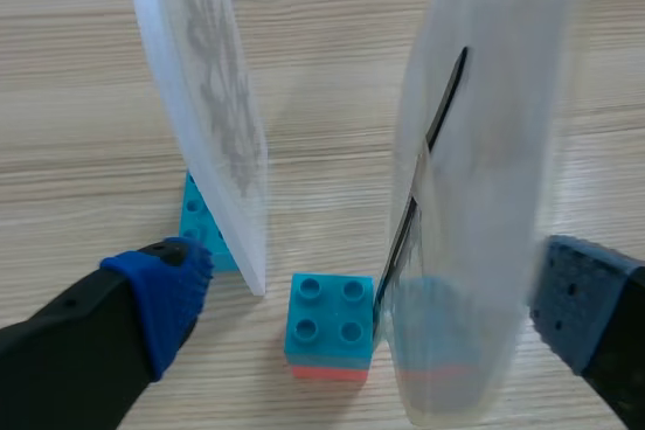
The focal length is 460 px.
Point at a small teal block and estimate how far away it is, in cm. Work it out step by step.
Location: (330, 317)
Endpoints: (327, 366), (332, 275)
Size in the image = √((332 − 327)² + (366 − 275)²) = 91 px
Real size ≈ 3.4 cm
Depth = focal length × real size / size in the image = 460 × 3.4 / 91 = 17.2 cm
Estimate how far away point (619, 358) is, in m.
0.091
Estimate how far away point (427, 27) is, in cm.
29.9
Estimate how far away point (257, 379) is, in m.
0.197
